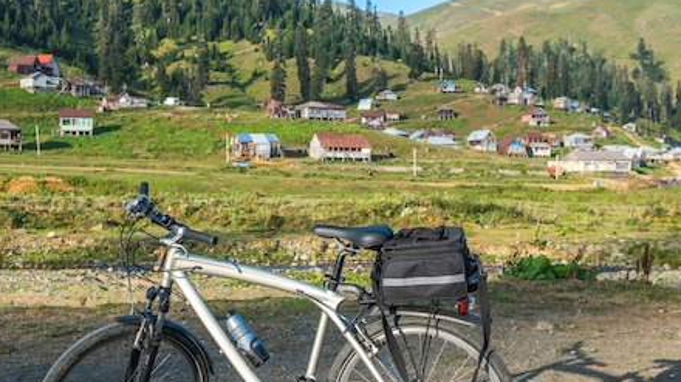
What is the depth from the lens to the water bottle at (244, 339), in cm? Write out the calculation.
Opposite edges: (227, 313), (266, 362)
True size across the line of sight ≈ 40.4 cm
Size in pixels = √((266 − 227)² + (362 − 313)²) = 63 px
Focal length ≈ 790 px
Depth = focal length × true size / size in pixels = 790 × 40.4 / 63 = 506.6 cm
